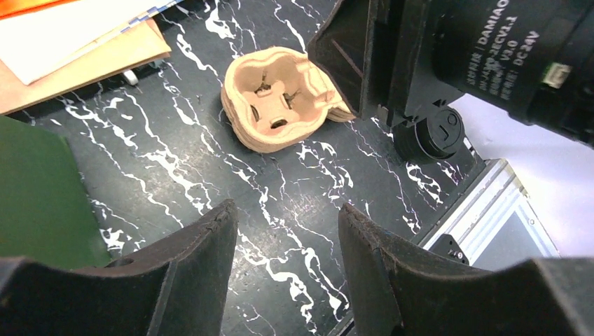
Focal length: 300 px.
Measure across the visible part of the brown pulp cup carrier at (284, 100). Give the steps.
Real size ≈ 10.7 cm
Edge pixels: (263, 50), (301, 140)
Size in pixels = √((301 - 263)² + (140 - 50)²) = 98 px
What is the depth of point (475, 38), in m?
0.10
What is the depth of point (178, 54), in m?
0.37
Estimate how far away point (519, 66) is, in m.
0.09
